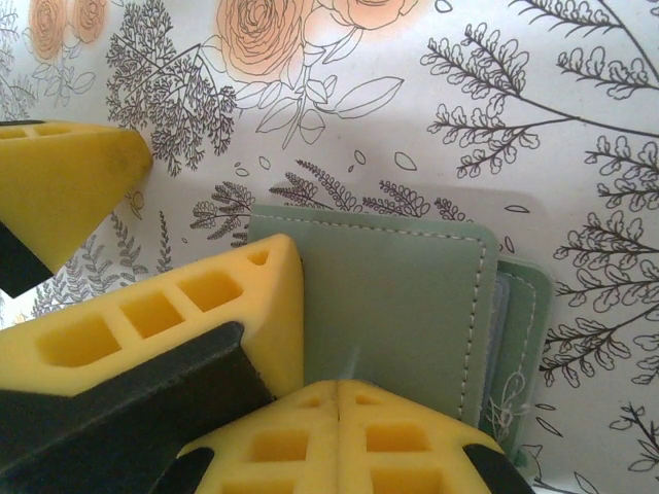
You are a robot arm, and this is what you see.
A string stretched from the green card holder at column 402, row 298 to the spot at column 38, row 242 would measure 14 centimetres.
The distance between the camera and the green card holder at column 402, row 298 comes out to 9 centimetres.
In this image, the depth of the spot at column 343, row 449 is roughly 6 centimetres.
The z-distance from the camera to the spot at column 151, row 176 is 16 centimetres.
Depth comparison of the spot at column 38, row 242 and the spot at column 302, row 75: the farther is the spot at column 38, row 242.
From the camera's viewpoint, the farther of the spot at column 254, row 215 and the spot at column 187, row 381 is the spot at column 254, row 215.
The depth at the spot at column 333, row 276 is 10 centimetres.
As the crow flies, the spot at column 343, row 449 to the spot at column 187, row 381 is 3 centimetres.
